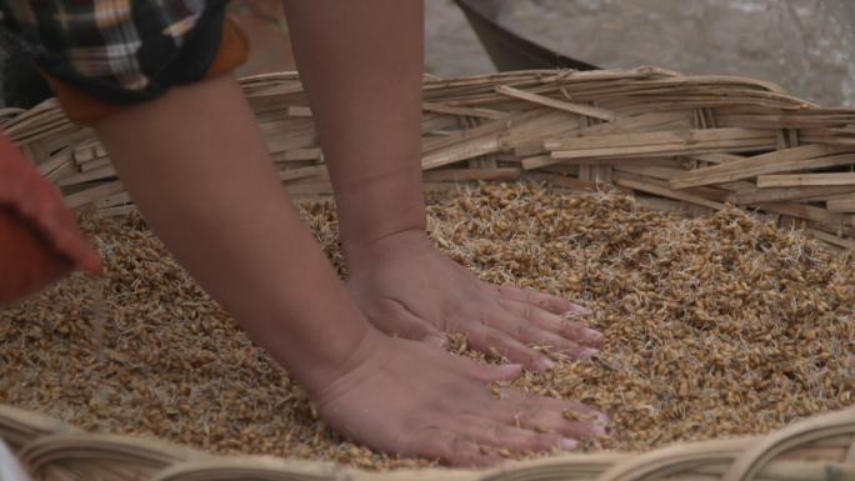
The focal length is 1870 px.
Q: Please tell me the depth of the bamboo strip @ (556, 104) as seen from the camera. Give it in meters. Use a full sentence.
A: In this image, the depth of the bamboo strip @ (556, 104) is roughly 1.30 m.
